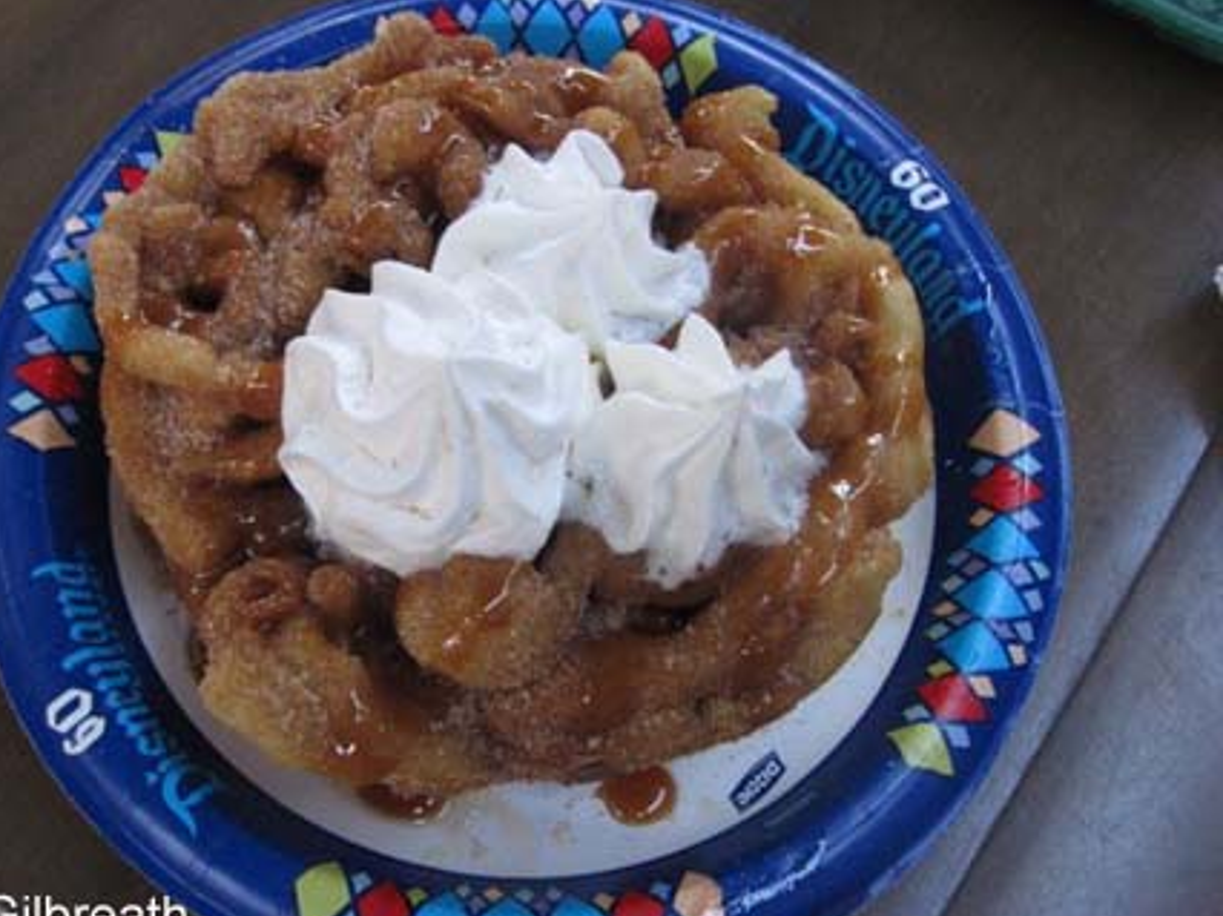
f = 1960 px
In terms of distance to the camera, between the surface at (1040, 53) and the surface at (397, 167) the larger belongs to the surface at (1040, 53).
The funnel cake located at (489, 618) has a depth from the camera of 15 inches.
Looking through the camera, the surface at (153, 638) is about 17 inches away.
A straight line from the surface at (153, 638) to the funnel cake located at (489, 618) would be 4 inches long.
